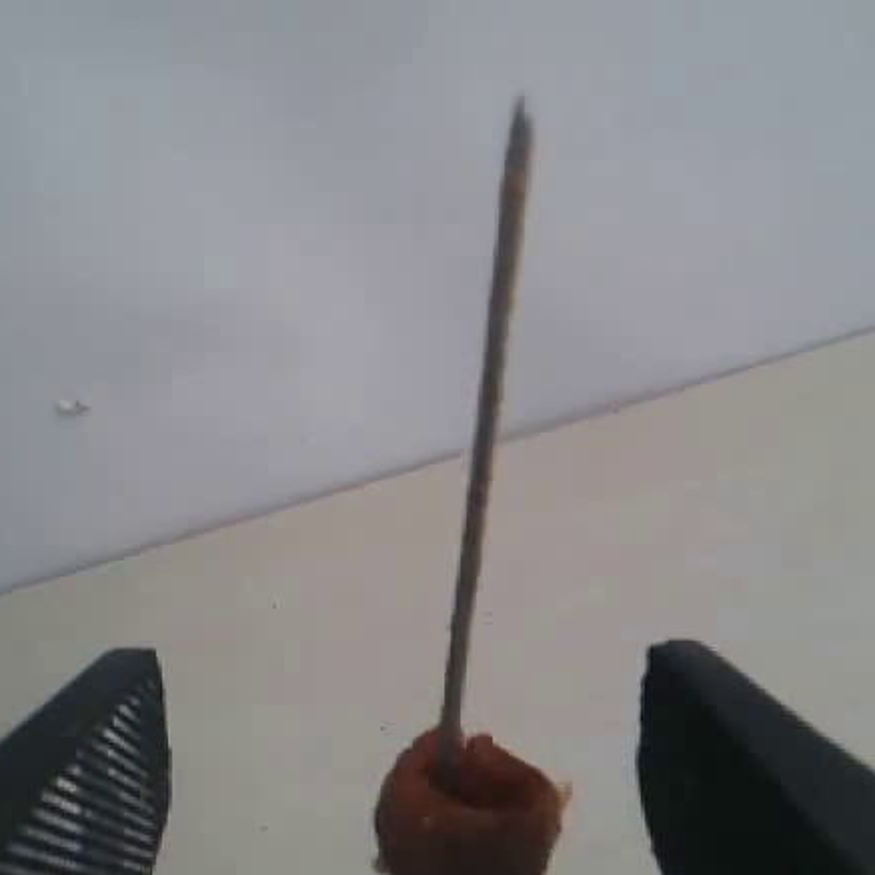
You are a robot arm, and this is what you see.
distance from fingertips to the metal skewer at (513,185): 293 millimeters
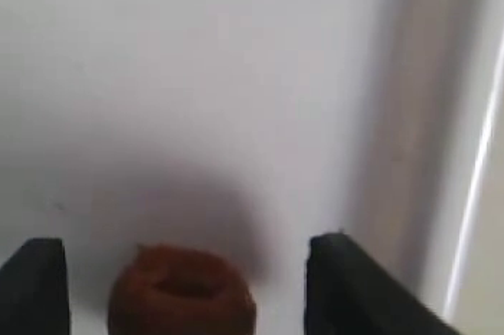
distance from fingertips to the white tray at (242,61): 42 millimeters
